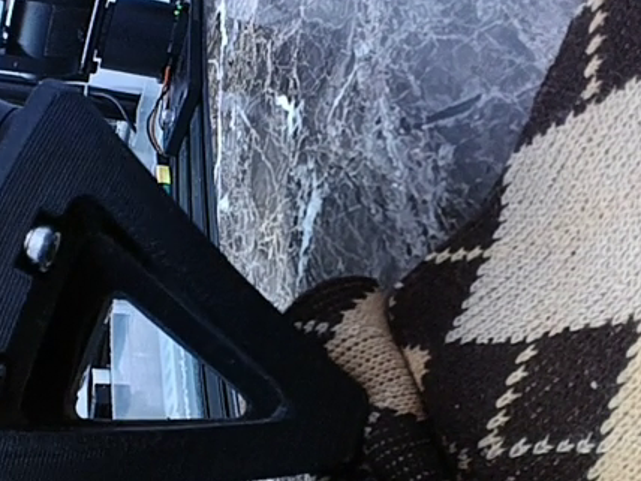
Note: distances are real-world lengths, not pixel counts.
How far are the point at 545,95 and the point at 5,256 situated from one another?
0.275 ft

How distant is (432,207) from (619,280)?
49 mm

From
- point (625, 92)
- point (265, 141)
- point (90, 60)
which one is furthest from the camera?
point (90, 60)

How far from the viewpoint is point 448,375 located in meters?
0.08

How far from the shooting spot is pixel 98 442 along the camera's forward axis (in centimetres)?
6.8

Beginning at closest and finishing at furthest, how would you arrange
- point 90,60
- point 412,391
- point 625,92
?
point 625,92, point 412,391, point 90,60

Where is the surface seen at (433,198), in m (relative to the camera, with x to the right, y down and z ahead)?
(0.023, -0.009, 0.104)

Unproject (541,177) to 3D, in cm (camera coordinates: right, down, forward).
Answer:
(3.3, -1.0, 7.2)

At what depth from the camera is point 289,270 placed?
0.536ft

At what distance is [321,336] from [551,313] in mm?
46

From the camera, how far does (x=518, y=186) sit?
7.6 cm

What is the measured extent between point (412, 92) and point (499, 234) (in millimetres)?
49

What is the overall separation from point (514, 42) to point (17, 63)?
1.139 feet

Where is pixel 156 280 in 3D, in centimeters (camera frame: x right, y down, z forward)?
(-2.7, 0.7, 8.1)

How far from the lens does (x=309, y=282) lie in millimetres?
150

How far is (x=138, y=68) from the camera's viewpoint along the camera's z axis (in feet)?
1.21

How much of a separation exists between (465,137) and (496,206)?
2.2 centimetres

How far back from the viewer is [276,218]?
0.582 ft

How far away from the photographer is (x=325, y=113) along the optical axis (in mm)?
153

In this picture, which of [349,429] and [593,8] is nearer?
[593,8]

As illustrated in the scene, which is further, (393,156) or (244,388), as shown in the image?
(393,156)

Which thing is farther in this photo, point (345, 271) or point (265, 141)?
point (265, 141)

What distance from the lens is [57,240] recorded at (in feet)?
0.23
